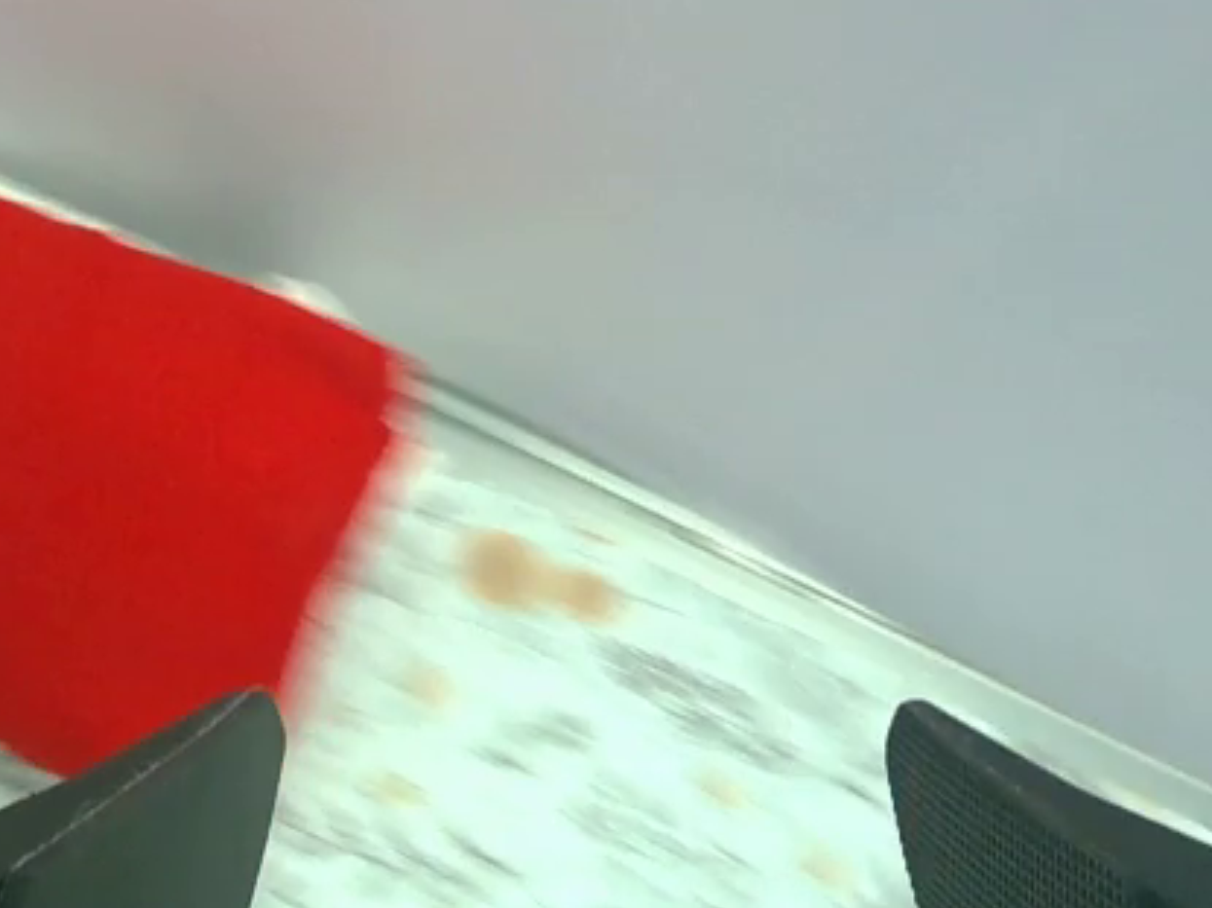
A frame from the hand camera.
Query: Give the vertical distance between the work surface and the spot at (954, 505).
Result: 8.3 centimeters
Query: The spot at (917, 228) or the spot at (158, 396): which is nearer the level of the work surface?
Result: the spot at (158, 396)
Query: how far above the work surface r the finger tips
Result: 30.6 centimeters
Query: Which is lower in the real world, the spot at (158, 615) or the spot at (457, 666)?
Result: the spot at (457, 666)
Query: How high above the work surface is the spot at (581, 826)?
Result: 0.0 centimeters
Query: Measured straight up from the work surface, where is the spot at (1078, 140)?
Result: 25.5 centimeters
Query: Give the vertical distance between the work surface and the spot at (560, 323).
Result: 6.9 centimeters
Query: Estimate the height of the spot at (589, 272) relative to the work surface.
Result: 10.5 centimeters
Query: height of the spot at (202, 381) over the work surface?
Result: 7.0 centimeters
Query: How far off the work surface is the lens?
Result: 43.9 centimeters
